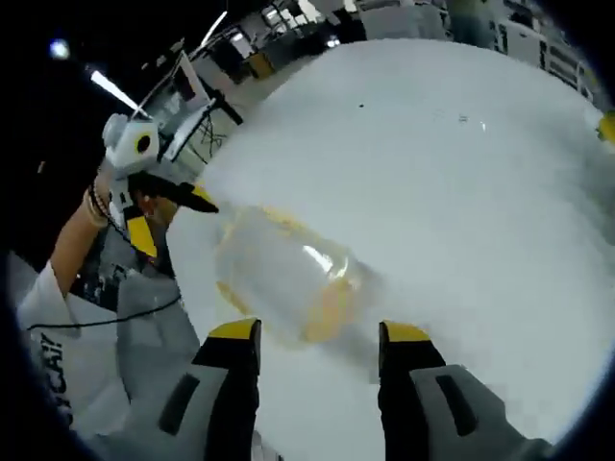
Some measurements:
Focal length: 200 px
Does the camera see the wide white tabletop seen at (461, 173) at a greater distance than the point at (371, 167)?
No
Does the camera see the point at (258, 169) at a greater distance than the point at (250, 271)?
Yes
Does the camera see the container seen at (283, 279) at a greater distance than the point at (436, 337)?
Yes
Does the camera see the point at (287, 265) at a greater distance than the point at (315, 118)?
No
